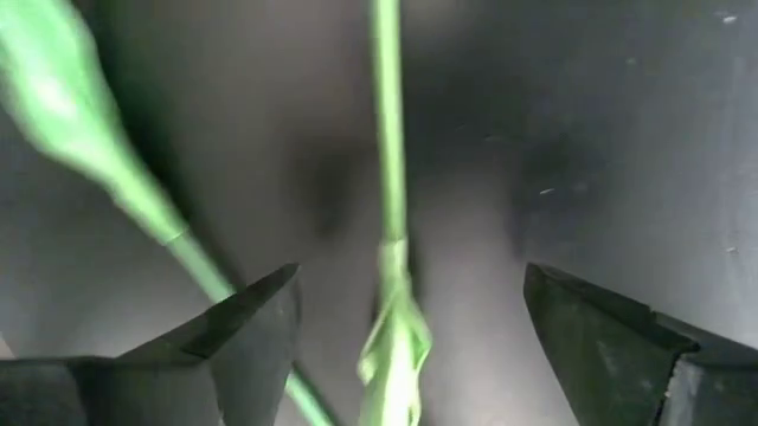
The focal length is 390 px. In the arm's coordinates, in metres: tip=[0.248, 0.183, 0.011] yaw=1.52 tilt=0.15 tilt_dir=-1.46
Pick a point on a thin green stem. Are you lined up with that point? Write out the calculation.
Thin green stem: at (385, 154)
Where the gripper would land: (426, 249)
Gap right in the image ≈ -0.014 m
Gap up in the image ≈ 0.031 m
Image right, in the arm's axes = (cos(yaw), sin(yaw)) = (cos(1.52), sin(1.52)) = (0.051, 0.999)
Image up, in the arm's axes = (-sin(yaw), cos(yaw)) = (-0.999, 0.051)
Move = gap right × image right + gap up × image up = -0.014 × (0.051, 0.999) + 0.031 × (-0.999, 0.051) = (-0.032, -0.012) m
Target = tip + move = (0.248, 0.183) + (-0.032, -0.012) = (0.216, 0.171) m
Distance to move = √((-0.032)² + (-0.012)²) = 0.034 m
Lined up (within 0.02 m)? 0.034 ≥ 0.02, so no
